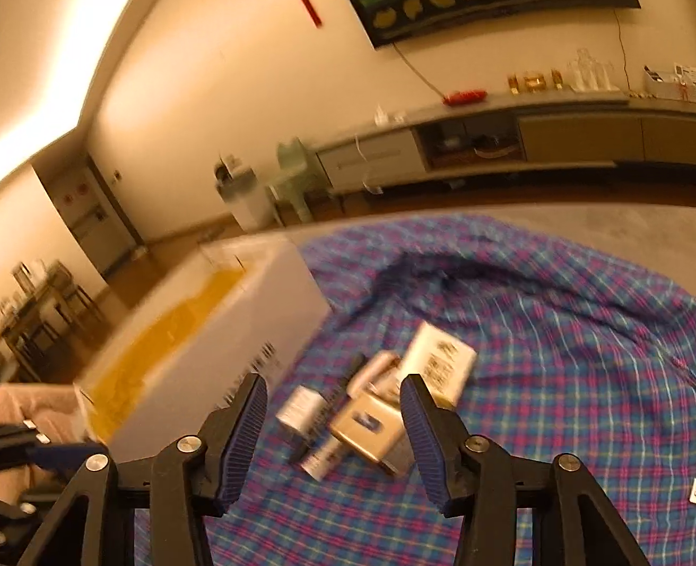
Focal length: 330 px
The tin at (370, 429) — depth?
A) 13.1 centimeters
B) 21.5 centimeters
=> B
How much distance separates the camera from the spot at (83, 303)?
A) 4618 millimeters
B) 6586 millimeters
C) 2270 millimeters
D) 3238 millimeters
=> D
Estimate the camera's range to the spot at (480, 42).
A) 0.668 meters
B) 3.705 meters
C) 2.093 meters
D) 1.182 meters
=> D
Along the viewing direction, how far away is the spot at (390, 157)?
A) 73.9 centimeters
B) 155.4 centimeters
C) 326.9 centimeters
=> B
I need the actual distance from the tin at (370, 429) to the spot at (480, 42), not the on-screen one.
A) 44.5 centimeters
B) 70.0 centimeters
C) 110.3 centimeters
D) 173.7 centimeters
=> D
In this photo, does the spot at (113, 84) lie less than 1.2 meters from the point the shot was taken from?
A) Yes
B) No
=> B
